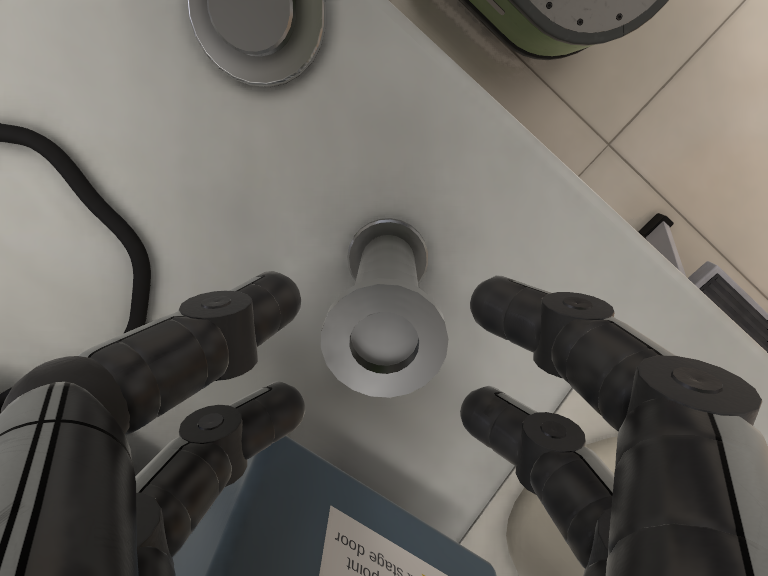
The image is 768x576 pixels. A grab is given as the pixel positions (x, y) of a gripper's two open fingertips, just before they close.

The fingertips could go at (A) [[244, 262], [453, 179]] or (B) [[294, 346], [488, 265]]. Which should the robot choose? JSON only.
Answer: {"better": "B", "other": "slips"}

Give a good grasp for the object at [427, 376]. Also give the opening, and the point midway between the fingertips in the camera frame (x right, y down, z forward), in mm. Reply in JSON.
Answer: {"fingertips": [[302, 299], [467, 307]], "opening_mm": 62, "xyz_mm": [0, 6, 167]}

